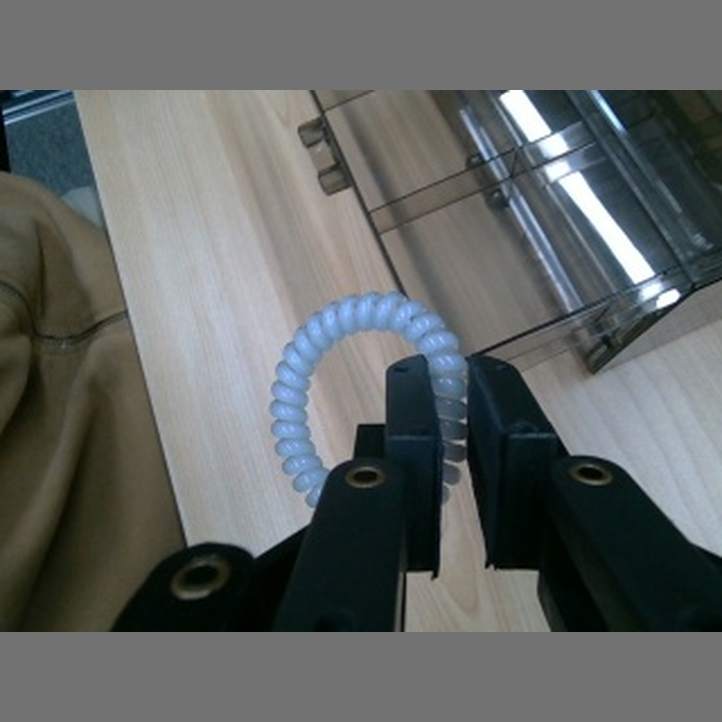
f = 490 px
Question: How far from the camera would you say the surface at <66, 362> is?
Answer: Approximately 31.8cm.

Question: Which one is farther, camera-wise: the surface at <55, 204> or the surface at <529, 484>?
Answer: That would be the surface at <55, 204>.

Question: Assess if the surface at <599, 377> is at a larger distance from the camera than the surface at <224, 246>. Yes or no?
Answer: No.

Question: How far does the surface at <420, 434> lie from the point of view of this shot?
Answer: The depth is 7.6cm.

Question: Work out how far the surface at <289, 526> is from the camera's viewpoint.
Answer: 24.7cm.

